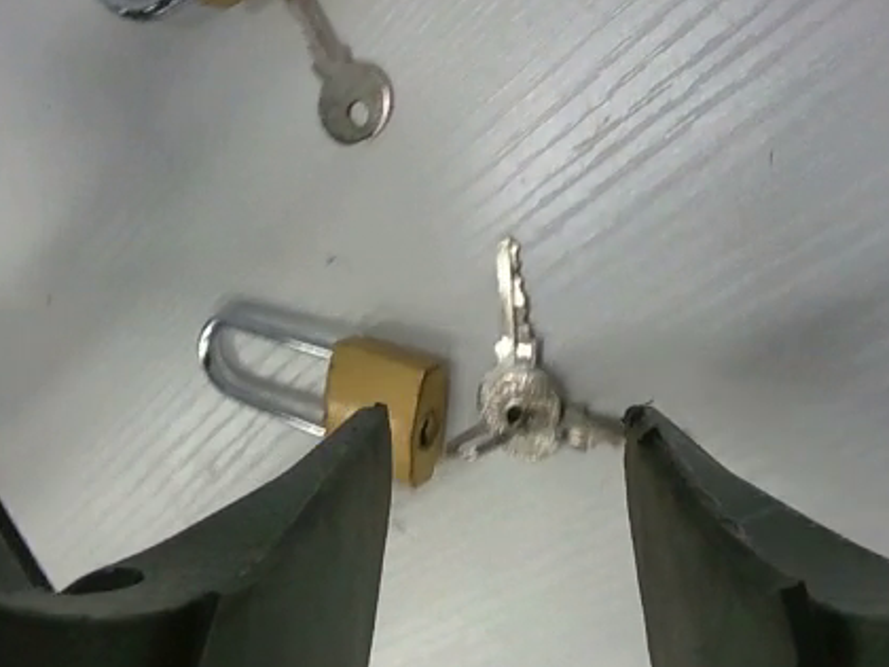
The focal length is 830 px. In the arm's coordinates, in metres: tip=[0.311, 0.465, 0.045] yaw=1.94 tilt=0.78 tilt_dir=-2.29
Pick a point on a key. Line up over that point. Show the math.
Key: at (356, 87)
Spot straight below the gripper: (574, 376)
Error right in the image ≈ -0.053 m
Error up in the image ≈ 0.061 m
Image right, in the arm's axes = (cos(yaw), sin(yaw)) = (cos(1.94), sin(1.94)) = (-0.361, 0.933)
Image up, in the arm's axes = (-sin(yaw), cos(yaw)) = (-0.933, -0.361)
Move = error right × image right + error up × image up = -0.053 × (-0.361, 0.933) + 0.061 × (-0.933, -0.361) = (-0.038, -0.071) m
Target = tip + move = (0.311, 0.465) + (-0.038, -0.071) = (0.273, 0.394) m
Length of the move = √((-0.038)² + (-0.071)²) = 0.081 m
Already lined up (within 0.02 m)? 0.081 ≥ 0.02, so no
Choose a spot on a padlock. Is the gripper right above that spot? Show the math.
Padlock: at (371, 369)
Spot straight below the gripper: (574, 376)
Error right in the image ≈ -0.045 m
Error up in the image ≈ -0.001 m
Image right, in the arm's axes = (cos(yaw), sin(yaw)) = (cos(1.94), sin(1.94)) = (-0.361, 0.933)
Image up, in the arm's axes = (-sin(yaw), cos(yaw)) = (-0.933, -0.361)
Move = error right × image right + error up × image up = -0.045 × (-0.361, 0.933) + (-0.001) × (-0.933, -0.361) = (0.017, -0.042) m
Target = tip + move = (0.311, 0.465) + (0.017, -0.042) = (0.328, 0.423) m
Length of the move = √(0.017² + (-0.042)²) = 0.045 m
Lined up (within 0.02 m)? 0.045 ≥ 0.02, so no
